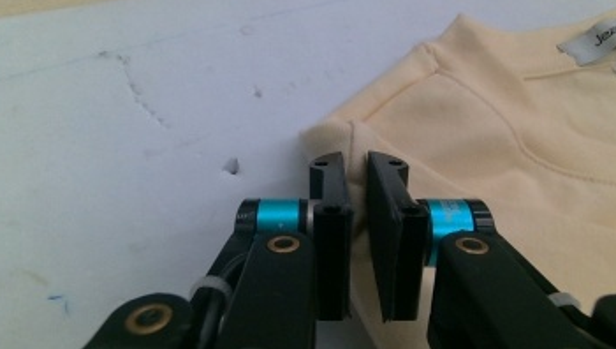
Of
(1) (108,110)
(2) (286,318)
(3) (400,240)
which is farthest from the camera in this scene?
(1) (108,110)

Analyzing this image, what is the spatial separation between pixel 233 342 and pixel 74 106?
11.7 centimetres

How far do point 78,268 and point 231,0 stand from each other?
122 millimetres

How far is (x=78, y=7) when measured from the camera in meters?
0.158

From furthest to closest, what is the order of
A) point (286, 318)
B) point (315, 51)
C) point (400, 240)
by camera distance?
1. point (315, 51)
2. point (400, 240)
3. point (286, 318)

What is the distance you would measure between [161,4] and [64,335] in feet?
0.425

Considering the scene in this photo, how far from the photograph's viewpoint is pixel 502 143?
0.115 m

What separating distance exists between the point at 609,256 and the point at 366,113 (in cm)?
8.0

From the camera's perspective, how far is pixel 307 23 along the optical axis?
16.5 cm

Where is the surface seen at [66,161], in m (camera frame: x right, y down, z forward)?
(-0.076, -0.004, 0.123)

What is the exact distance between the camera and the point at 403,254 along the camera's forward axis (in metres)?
0.081

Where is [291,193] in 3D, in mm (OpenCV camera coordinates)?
(-5, 6, 123)

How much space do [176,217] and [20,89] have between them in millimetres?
76

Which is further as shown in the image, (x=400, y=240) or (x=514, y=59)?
(x=514, y=59)

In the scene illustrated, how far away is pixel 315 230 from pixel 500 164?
0.230 ft

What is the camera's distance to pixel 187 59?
0.149 m

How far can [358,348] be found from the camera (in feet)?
0.312

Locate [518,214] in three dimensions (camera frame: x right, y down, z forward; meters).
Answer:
(0.061, 0.011, 0.107)

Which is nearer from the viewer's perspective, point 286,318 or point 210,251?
point 286,318

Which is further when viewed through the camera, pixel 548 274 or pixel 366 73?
pixel 366 73

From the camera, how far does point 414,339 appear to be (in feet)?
0.289

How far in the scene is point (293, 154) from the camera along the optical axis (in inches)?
5.15

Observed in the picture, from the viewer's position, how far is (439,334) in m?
0.075
